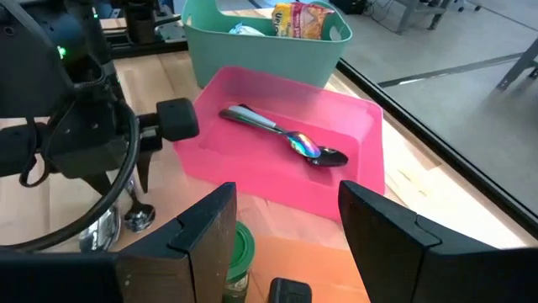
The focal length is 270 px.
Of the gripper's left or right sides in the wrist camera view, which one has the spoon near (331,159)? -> Right.
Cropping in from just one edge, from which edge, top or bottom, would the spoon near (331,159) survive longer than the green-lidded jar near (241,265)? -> Bottom.
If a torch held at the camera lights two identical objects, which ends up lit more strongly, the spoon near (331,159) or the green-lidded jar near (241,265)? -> The green-lidded jar.
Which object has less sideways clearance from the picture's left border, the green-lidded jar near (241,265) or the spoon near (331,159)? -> The green-lidded jar.
